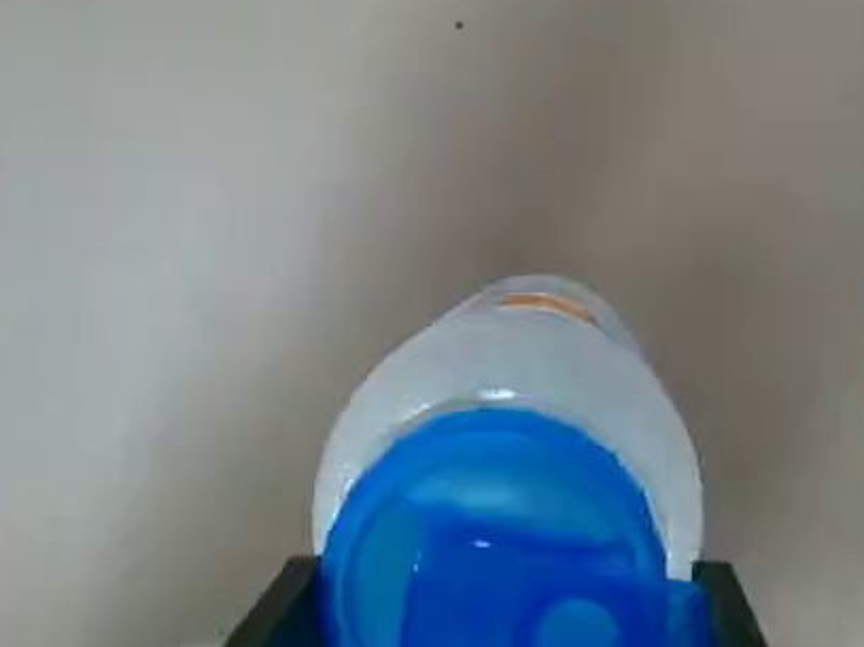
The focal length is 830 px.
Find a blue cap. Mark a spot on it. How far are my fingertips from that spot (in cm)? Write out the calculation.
Where the fingertips would meet: at (514, 588), depth ~ 15.6 cm
Blue cap: at (508, 618), depth ~ 13.6 cm
Ahead = object depth - fingertip depth = 13.6 - 15.6 = -2.0 cm
Right of the fingertips ~ 0.0 cm
Down from the fingertips ~ -0.2 cm
Distance = sqrt(ahead**2 + right**2 + down**2) = sqrt((-2.0)**2 + 0.0**2 + (-0.2)**2) = 2.0 cm
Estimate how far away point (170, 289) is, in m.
0.390
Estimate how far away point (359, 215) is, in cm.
38.0
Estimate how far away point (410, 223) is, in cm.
38.0
